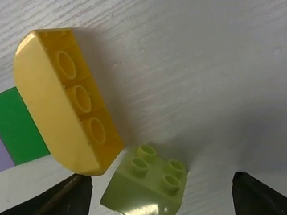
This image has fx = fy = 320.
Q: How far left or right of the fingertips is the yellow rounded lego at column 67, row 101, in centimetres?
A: 3.7 centimetres to the left
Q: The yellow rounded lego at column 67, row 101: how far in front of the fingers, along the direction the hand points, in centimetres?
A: 0.9 centimetres
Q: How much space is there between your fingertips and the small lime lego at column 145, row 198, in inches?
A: 0.7 inches
